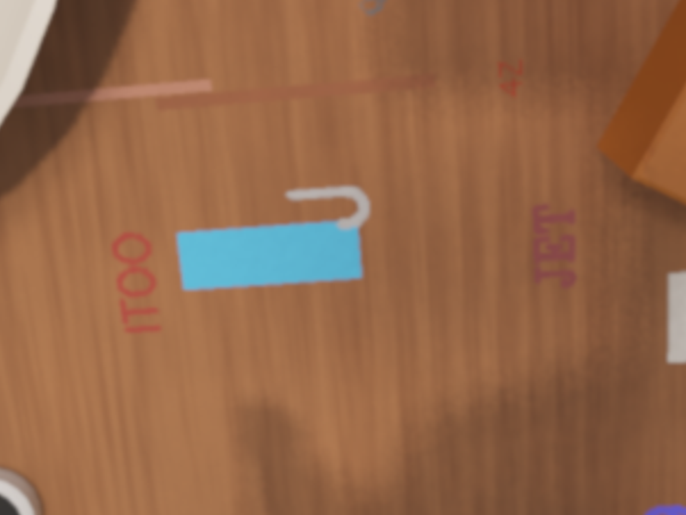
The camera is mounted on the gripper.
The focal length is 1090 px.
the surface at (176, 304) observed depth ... 23.1cm
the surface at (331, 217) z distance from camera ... 22.5cm
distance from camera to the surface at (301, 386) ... 23.6cm
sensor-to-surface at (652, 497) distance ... 24.1cm
